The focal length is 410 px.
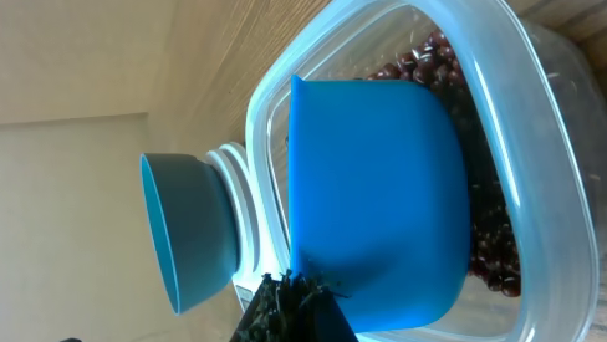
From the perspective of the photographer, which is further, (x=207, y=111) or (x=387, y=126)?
(x=207, y=111)

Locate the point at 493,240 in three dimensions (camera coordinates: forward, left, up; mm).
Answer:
(130, -61, -22)

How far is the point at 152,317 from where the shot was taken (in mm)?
1128

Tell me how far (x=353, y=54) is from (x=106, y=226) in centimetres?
110.2

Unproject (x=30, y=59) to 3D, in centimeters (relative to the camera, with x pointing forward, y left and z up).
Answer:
(67.3, 46.3, 19.0)

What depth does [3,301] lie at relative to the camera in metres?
0.963

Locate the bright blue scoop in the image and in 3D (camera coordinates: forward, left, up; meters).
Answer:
(377, 207), at (0.107, -0.019, -0.009)

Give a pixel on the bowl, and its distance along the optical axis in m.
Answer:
(187, 231), 0.348 m

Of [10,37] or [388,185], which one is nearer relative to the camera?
[388,185]

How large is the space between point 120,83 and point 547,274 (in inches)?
36.58

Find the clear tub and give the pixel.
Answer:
(557,182)

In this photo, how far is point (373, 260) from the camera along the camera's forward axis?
0.345 ft

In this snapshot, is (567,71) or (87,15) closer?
(567,71)

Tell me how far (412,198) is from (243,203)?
281 mm

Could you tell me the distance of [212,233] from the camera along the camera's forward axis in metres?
0.364

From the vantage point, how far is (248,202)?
0.376 meters

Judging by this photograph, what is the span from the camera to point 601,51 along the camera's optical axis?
125 millimetres

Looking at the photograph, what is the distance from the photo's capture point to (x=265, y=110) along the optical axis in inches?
7.70

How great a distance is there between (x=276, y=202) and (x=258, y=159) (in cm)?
2.4

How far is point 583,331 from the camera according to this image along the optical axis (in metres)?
0.084
